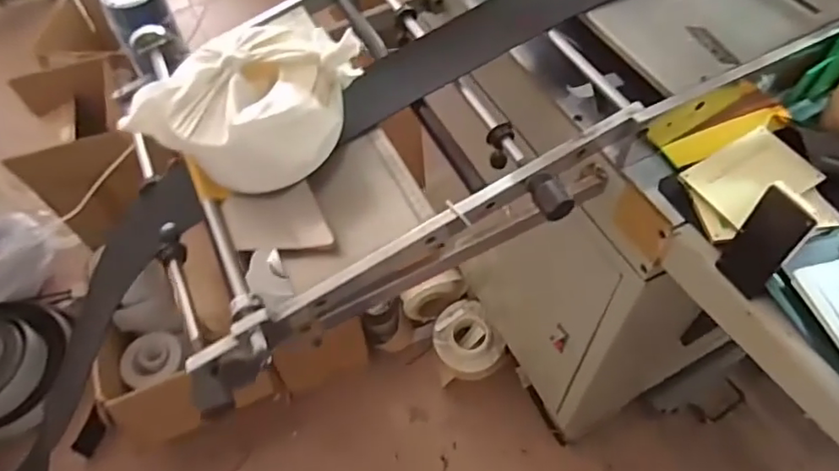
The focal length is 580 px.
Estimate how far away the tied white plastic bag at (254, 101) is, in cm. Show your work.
Edge pixels: (305, 11), (207, 176)
True size ≈ 18.8 cm
Apparent size = sqrt((305 - 207)^2 + (176 - 11)^2) = 192 px
Distance = focal length * true size / apparent size = 580 * 18.8 / 192 = 56.8 cm
